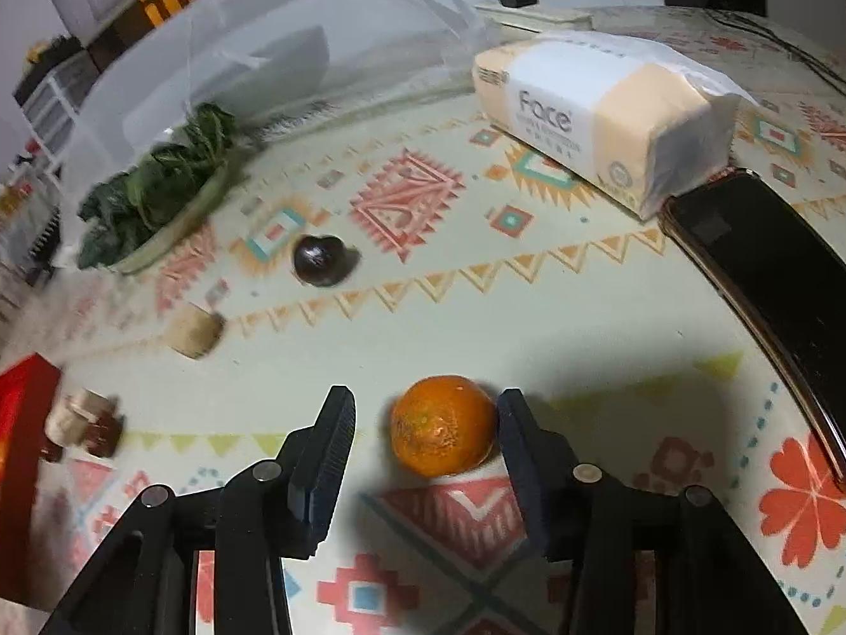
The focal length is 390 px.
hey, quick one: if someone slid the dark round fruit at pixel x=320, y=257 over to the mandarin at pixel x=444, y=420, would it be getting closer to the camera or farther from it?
Closer.
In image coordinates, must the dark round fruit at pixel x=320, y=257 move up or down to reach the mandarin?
Down.
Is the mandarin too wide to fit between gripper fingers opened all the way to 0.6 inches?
Yes.
